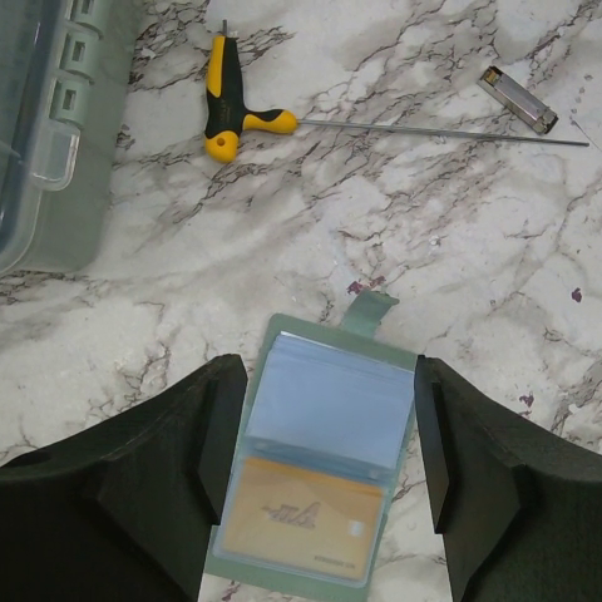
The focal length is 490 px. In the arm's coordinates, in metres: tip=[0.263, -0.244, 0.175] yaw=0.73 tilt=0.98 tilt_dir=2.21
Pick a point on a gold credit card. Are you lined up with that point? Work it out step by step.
Gold credit card: pixel (294, 517)
Where the gripper would land if lowered vertically: (307, 363)
Offset right in the image ≈ -0.008 m
Offset up in the image ≈ -0.091 m
Image right, in the arm's axes = (cos(yaw), sin(yaw)) = (cos(0.73), sin(0.73)) = (0.745, 0.667)
Image up, in the arm's axes = (-sin(yaw), cos(yaw)) = (-0.667, 0.745)
Move = offset right × image right + offset up × image up = -0.008 × (0.745, 0.667) + (-0.091) × (-0.667, 0.745) = (0.055, -0.073) m
Target = tip + move = (0.263, -0.244) + (0.055, -0.073) = (0.318, -0.317) m
Length of the move = √(0.055² + (-0.073)²) = 0.091 m
Lined up (within 0.02 m)? 0.091 ≥ 0.02, so no
